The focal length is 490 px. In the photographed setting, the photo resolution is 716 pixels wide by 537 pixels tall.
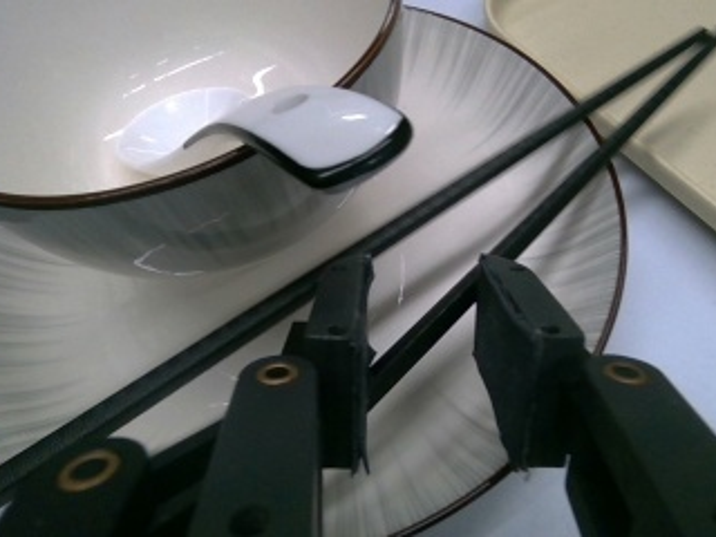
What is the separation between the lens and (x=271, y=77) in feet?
0.531

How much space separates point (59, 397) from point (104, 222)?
0.068m

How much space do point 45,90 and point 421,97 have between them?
117mm

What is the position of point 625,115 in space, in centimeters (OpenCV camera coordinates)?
(9.5, -5.4, 16.8)

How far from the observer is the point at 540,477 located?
0.118 m

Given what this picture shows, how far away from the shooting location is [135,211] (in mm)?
88

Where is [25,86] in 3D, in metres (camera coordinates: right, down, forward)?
(-0.090, -0.050, 0.134)

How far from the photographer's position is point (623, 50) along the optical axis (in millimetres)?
189

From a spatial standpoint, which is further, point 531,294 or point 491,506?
point 491,506

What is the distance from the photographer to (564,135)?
5.57 inches

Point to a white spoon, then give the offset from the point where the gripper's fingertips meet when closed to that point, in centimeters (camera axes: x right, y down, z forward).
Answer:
(280, 121), offset (-2.5, -2.9, -4.2)

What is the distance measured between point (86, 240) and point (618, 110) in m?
0.173

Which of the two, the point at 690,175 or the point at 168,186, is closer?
the point at 168,186

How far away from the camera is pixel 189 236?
97mm

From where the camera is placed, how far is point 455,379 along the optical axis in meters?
0.126

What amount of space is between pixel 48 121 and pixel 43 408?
0.254ft

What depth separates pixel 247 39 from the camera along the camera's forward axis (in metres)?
0.160

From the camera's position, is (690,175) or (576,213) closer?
(576,213)
